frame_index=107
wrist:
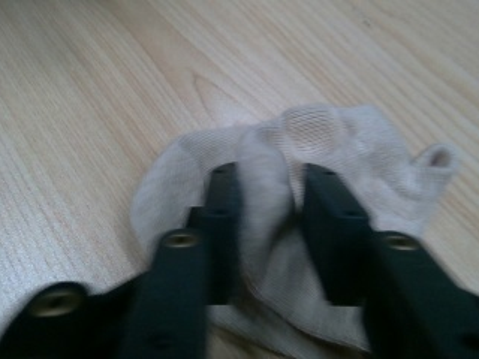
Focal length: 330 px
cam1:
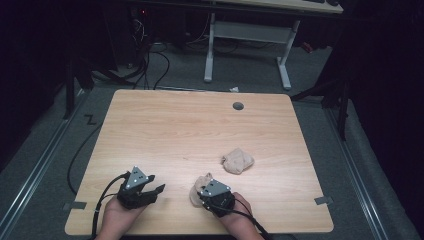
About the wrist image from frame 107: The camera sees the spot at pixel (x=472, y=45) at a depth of nineteen centimetres.
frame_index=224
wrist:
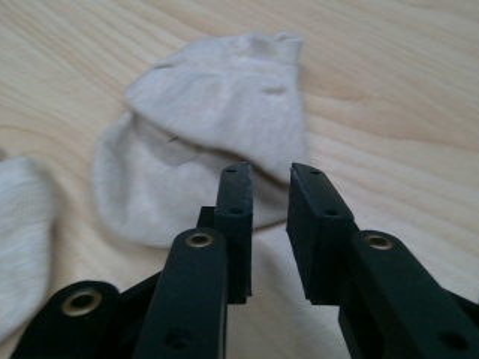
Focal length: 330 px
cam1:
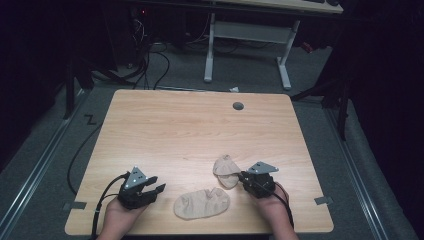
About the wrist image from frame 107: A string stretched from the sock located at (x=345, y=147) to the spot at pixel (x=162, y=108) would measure eight centimetres.
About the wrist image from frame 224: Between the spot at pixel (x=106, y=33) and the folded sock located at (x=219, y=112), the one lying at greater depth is the spot at pixel (x=106, y=33).
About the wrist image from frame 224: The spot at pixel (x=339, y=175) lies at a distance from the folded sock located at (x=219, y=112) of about six centimetres.
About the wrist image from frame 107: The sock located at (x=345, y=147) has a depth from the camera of eleven centimetres.
